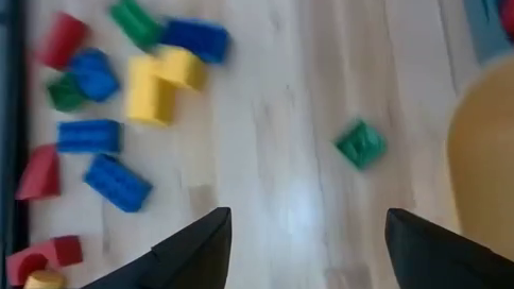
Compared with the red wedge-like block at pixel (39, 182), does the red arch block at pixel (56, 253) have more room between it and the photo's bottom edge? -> No.
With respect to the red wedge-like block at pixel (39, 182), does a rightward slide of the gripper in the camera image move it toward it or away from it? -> Away from it.
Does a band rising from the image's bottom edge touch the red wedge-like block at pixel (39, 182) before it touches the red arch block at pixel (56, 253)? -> No.
